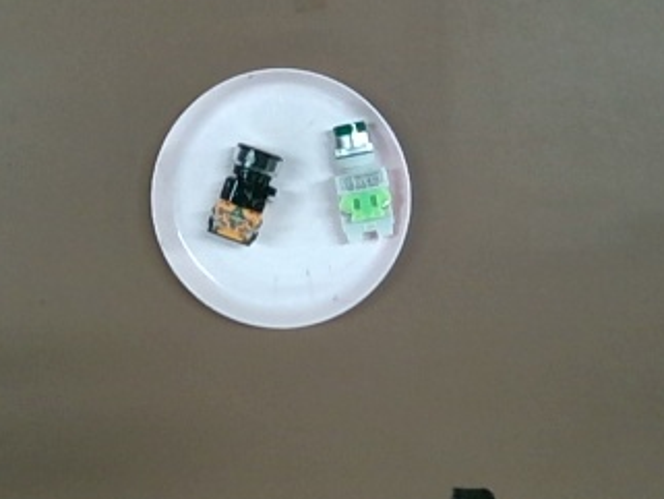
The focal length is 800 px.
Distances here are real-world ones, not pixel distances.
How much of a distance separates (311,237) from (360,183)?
0.190ft

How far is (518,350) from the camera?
1.979 feet

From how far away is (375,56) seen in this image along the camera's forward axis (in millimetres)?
578

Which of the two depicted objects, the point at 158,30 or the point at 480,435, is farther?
the point at 480,435

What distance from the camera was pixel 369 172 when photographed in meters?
0.560

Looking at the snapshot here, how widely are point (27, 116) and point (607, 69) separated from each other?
423mm

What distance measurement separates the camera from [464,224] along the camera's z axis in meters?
0.593

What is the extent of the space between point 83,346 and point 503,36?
0.382m

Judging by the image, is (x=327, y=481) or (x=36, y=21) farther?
(x=327, y=481)

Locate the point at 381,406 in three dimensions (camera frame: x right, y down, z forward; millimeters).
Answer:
(35, 115, 602)

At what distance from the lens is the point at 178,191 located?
1.890ft

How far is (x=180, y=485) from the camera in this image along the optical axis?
1.967 ft

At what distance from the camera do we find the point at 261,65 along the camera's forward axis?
1.886ft

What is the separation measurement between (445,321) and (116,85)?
29.6 cm

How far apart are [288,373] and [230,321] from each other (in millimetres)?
57

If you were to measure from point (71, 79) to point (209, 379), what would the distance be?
243 mm

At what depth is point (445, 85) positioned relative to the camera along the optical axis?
583mm

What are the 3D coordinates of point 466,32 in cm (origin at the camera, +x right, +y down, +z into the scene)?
(9.6, -15.7, 58.0)

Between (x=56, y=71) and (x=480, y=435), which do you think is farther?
(x=480, y=435)

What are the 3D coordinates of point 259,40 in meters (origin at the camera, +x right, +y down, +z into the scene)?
(-0.053, -0.152, 0.573)

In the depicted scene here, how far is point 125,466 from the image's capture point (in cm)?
59.6
